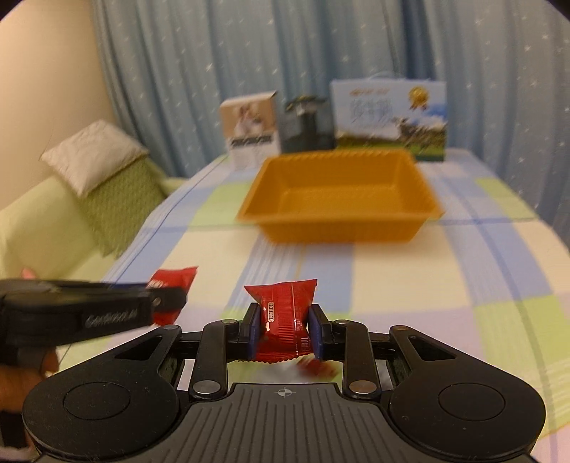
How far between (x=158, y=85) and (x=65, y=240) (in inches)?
34.27

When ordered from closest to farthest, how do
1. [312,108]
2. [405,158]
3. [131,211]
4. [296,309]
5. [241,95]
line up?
[296,309], [405,158], [312,108], [241,95], [131,211]

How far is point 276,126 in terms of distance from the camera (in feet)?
1.955

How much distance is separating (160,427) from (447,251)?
379 millimetres

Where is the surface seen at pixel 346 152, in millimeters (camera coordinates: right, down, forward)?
(114, -171, 460)

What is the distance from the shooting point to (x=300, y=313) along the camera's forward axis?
132mm

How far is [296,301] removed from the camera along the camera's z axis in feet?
0.454

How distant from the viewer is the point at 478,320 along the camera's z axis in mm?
228

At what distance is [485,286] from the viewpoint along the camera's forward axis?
0.259m

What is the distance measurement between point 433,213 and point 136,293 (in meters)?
0.320

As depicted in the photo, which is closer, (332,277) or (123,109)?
(332,277)

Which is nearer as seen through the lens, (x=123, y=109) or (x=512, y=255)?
(x=512, y=255)

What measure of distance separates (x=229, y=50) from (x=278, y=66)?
0.768 feet

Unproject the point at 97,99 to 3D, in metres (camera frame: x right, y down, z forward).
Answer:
(-1.121, -0.883, 1.132)

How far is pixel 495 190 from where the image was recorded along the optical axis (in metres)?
0.420

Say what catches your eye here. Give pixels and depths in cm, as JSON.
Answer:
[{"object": "orange tray", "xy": [338, 199], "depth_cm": 46.5}]

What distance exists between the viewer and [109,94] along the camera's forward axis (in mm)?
1167

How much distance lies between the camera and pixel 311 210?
1.477ft
